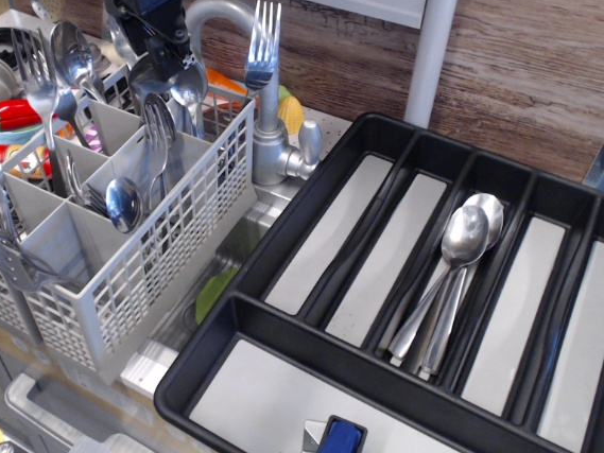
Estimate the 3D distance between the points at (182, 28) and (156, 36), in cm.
2.6
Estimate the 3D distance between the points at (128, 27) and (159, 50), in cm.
5.8
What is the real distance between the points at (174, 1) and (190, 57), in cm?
4.1
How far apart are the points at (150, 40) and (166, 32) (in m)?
0.022
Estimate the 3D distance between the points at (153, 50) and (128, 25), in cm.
5.2
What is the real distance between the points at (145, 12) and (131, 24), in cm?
5.3
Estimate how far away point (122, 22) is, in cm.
49.5
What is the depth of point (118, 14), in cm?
48.6
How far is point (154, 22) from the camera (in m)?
0.450
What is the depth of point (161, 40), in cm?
46.1
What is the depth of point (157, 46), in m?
0.460
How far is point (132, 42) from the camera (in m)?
0.518
